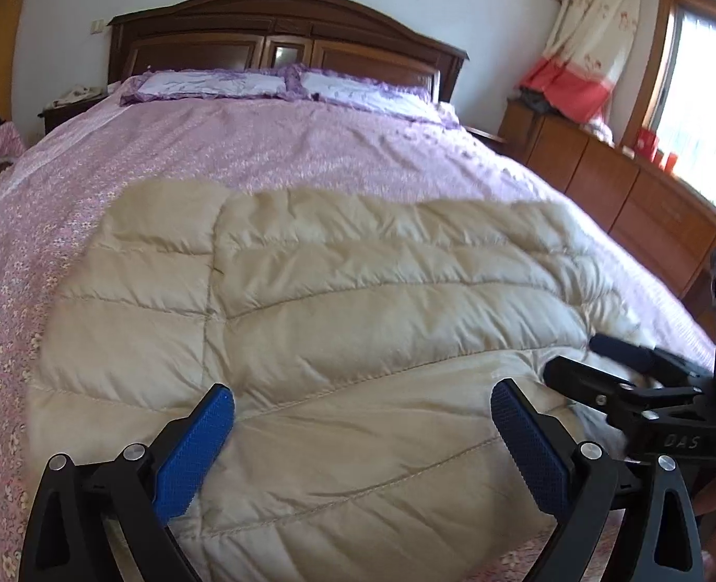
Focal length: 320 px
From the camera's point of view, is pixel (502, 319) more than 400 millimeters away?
no
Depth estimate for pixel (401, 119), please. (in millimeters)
1178 millimeters
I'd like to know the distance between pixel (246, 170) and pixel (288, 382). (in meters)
0.362 meters
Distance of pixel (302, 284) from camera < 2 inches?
no
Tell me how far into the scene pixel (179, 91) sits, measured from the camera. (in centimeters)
90.7 centimeters
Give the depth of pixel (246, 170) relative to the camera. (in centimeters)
39.7 centimeters
